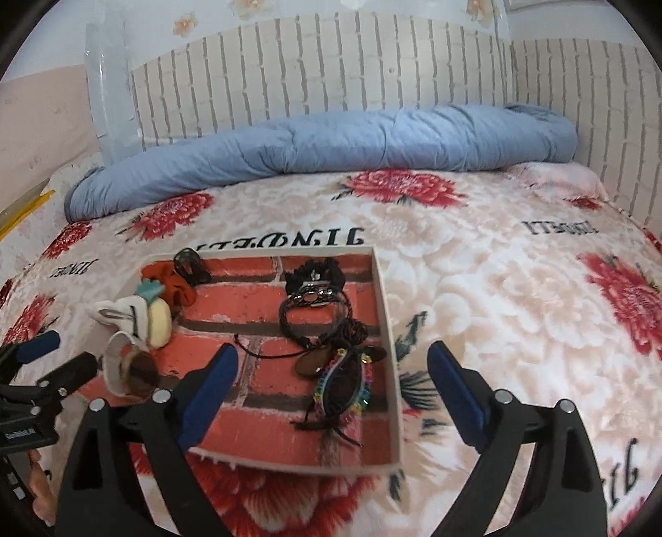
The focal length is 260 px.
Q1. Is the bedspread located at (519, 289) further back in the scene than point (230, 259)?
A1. No

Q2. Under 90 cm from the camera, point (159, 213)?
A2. Yes

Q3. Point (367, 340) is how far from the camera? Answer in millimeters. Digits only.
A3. 228

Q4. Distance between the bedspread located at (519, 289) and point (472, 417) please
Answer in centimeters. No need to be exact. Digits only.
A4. 26

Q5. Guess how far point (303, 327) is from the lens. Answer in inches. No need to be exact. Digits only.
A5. 10

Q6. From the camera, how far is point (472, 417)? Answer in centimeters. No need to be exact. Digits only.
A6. 6

